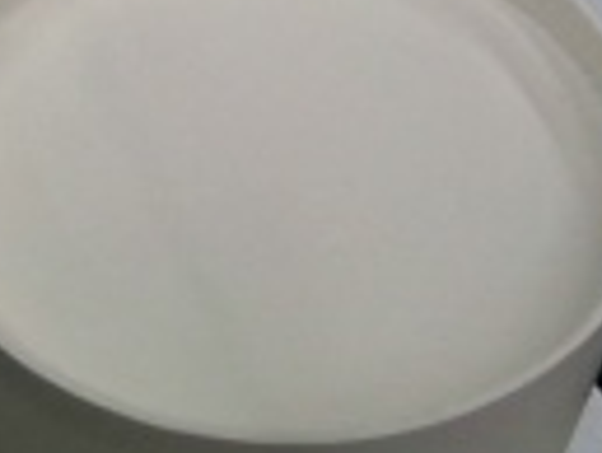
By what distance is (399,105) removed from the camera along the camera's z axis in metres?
0.084

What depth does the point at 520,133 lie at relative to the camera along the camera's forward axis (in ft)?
0.272

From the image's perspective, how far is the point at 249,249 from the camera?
0.250 feet

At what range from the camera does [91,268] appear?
7.4cm

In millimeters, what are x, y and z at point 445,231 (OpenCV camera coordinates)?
(11, 0, 79)

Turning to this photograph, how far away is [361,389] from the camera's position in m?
0.071

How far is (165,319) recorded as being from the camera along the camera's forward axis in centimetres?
7.2

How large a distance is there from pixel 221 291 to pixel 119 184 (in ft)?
0.041

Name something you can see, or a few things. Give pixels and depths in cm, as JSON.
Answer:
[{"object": "cup", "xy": [277, 189], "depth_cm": 7.9}]

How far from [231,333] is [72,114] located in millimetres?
23

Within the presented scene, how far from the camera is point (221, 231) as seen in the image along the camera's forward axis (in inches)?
3.03

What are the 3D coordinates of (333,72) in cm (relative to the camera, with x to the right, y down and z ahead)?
(0.2, -1.3, 8.5)

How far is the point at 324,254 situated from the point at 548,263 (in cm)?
1.6

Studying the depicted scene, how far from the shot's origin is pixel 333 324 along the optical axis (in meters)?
0.073

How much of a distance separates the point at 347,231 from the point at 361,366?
0.44 inches
